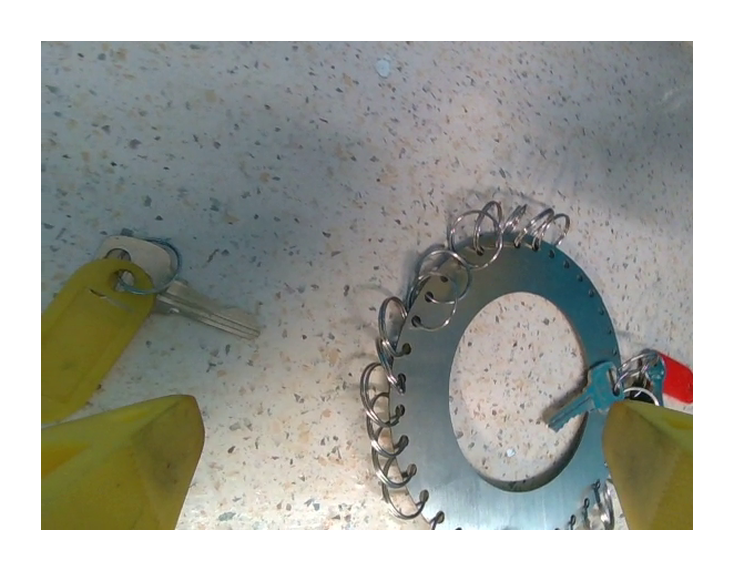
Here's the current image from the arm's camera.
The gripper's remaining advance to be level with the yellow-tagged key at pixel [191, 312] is 1.8 inches.
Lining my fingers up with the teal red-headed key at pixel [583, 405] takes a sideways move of 3.5 inches right.
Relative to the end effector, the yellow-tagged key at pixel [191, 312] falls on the left.
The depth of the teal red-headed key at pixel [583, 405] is 8.2 inches.
